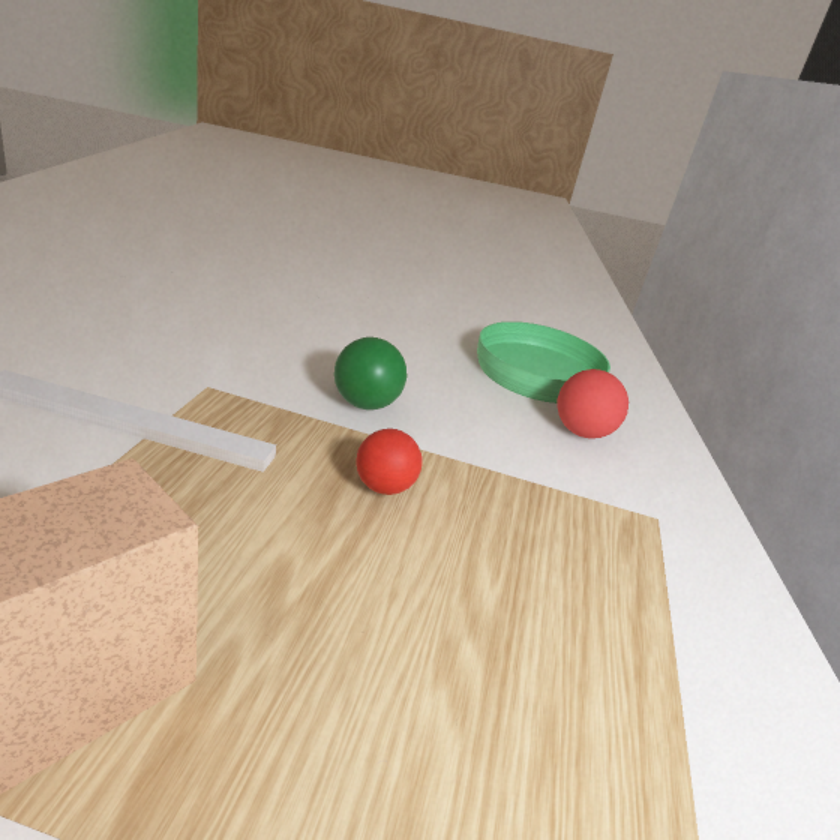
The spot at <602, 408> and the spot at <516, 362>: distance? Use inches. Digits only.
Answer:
6
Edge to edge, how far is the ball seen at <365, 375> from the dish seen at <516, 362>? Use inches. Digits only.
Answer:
4
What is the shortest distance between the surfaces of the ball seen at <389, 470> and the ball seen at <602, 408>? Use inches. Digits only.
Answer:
6
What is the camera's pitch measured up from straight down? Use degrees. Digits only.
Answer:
60
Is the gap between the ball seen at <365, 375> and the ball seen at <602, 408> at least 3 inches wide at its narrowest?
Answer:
Yes
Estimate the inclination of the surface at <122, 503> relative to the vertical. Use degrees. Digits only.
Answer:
90
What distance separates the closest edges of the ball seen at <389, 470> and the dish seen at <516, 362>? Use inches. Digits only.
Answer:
7
